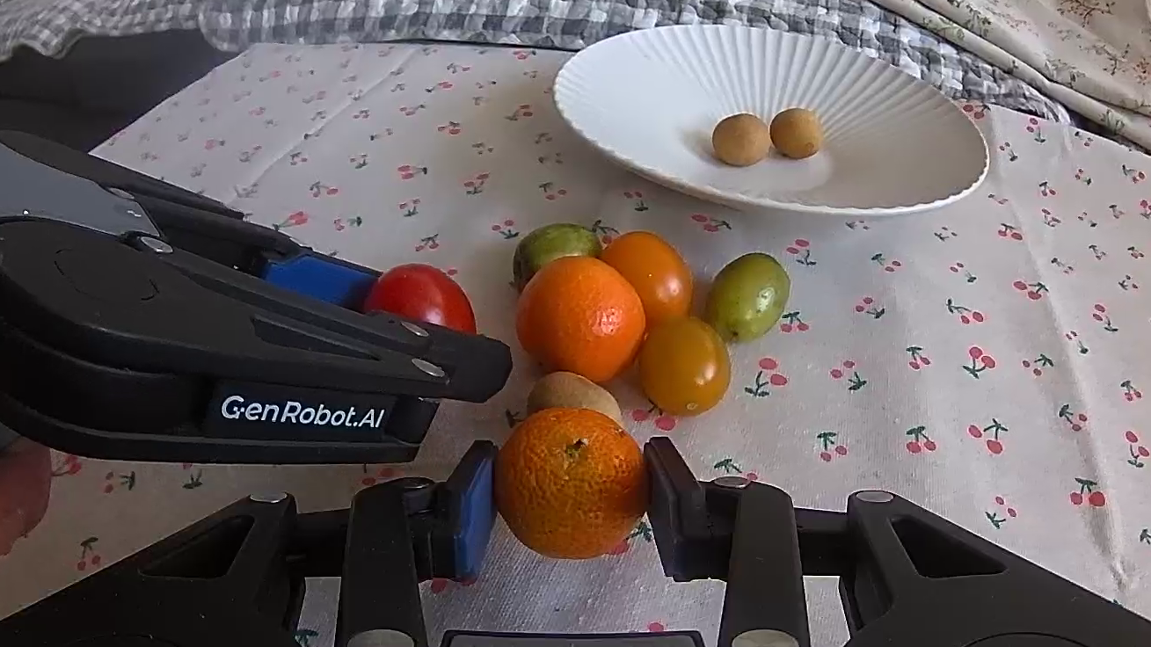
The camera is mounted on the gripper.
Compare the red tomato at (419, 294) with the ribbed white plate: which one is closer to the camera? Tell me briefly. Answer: The nearer one is the red tomato.
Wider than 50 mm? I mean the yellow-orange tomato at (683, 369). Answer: No.
